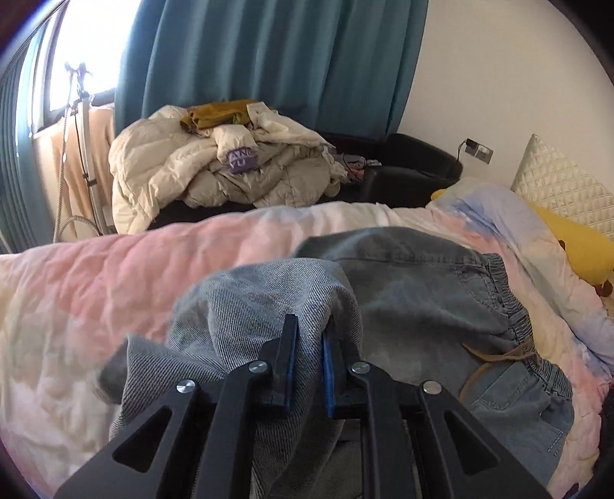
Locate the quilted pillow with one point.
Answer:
(560,192)

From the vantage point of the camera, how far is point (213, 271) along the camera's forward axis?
25.9 cm

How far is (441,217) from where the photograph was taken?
0.530 m

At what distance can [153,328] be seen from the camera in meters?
0.195

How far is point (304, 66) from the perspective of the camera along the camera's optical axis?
0.924m

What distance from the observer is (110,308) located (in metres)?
0.186

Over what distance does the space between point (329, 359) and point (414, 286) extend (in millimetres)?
221

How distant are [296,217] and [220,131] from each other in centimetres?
52.8

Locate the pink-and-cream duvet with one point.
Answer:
(96, 276)

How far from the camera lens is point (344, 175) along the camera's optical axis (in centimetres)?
100.8

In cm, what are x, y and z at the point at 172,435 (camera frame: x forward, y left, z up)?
(4.4, 3.8, -4.8)

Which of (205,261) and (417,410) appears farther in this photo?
(205,261)

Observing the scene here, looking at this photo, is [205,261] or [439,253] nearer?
[205,261]

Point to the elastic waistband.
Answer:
(510, 295)

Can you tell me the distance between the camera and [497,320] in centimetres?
24.8

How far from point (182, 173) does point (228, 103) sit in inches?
13.65

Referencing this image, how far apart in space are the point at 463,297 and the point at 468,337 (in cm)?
6.0

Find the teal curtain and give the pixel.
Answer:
(268, 57)

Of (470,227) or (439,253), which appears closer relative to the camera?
(439,253)

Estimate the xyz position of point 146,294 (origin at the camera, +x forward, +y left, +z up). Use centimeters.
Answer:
(21.3, 17.5, -3.6)

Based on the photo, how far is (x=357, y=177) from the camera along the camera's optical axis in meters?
1.072
